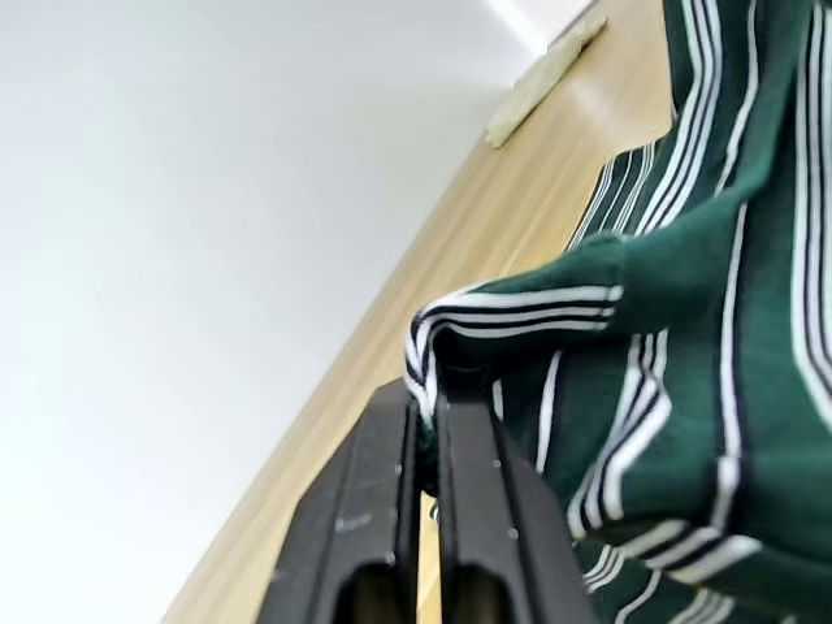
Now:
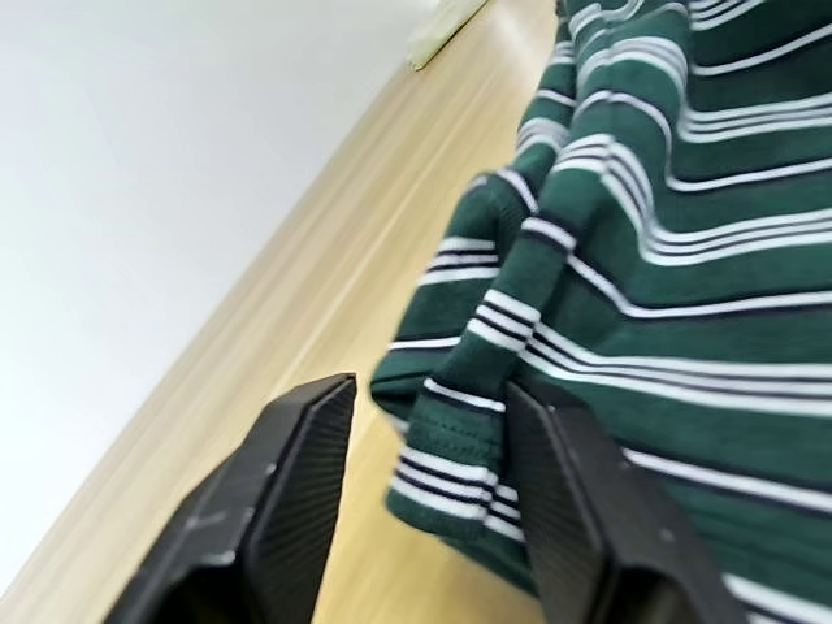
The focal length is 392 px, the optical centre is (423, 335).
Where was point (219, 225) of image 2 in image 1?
[340, 294]
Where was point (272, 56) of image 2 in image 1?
[376, 156]
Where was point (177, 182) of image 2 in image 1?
[310, 264]
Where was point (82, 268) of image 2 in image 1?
[245, 337]
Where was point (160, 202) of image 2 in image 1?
[298, 281]
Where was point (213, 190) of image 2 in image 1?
[336, 267]
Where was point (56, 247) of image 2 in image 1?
[228, 323]
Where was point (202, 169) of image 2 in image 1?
[327, 252]
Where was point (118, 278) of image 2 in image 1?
[270, 343]
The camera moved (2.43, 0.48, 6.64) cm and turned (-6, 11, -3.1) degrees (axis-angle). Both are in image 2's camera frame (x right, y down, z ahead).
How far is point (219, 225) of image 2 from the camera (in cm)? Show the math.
Same point in image 1: (340, 294)
Lens distortion: small
Corrected for the turn = (340, 294) rotated by (6, -11, 3.1) degrees = (258, 241)
Parallax in x = 258 − 219 = 39 px
Pixels from centre = 258 − 423 = -165 px
Depth = (focal length × move right − pixels from centre × move ahead) / parallax = (392 × 2.43 − (-165) × 6.64) / 39 = (952.56 − (-1095.6)) / 39 = 2048.16 / 39 = 52.5 cm
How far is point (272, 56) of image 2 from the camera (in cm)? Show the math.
Same point in image 1: (376, 156)
Lens distortion: small
Corrected for the turn = (376, 156) rotated by (6, -11, 3.1) degrees = (304, 90)
Parallax in y = 90 − 56 = 34 px
Pixels from centre = 90 − 335 = -245 px
Depth = (focal length × move down − pixels from centre × move ahead) / parallax = (392 × 0.48 − (-245) × 6.64) / 34 = (188.16 − (-1626.8)) / 34 = 1814.96 / 34 = 53.4 cm
